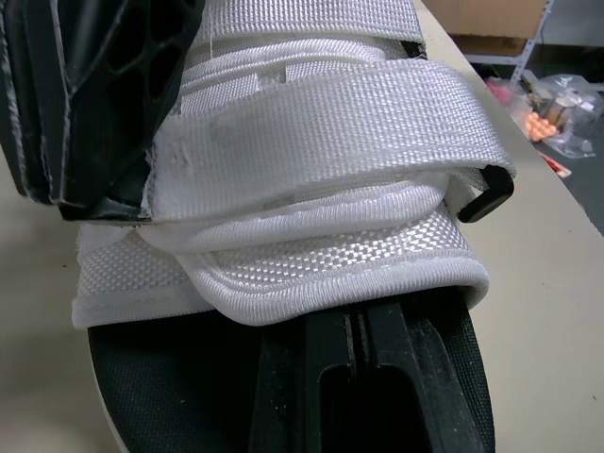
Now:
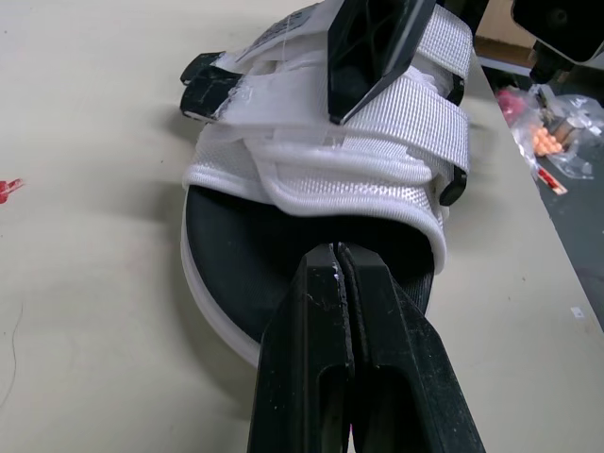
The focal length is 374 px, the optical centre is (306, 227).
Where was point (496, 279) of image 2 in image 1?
[558, 352]
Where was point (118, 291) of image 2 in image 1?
out of view
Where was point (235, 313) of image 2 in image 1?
out of view
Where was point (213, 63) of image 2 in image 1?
hidden
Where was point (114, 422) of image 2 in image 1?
out of view
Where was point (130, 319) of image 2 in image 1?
out of view
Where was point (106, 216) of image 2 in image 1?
out of view
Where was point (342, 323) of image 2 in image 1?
on the gripper
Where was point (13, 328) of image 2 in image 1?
out of view
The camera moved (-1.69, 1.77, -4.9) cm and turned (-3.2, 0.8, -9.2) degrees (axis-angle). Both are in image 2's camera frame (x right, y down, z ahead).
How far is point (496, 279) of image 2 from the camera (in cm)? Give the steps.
In image 1: (558, 352)
Lens distortion: small
Corrected for the turn = (558, 352) rotated by (3.2, -0.8, 9.2) degrees = (525, 365)
Shift in y = 365 − 279 = 86 px
Pixels from centre = 365 − 227 = 138 px
Depth = (focal length × move down − pixels from centre × move ahead) ÷ shift = (374 × 1.77 − 138 × (-4.9)) ÷ 86 = (661.98 − (-676.2)) ÷ 86 = 1338.18 ÷ 86 = 15.6 cm
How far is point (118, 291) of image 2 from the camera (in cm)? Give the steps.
In image 1: out of view, so can't triangulate
Estimated depth ≈ 13.3 cm
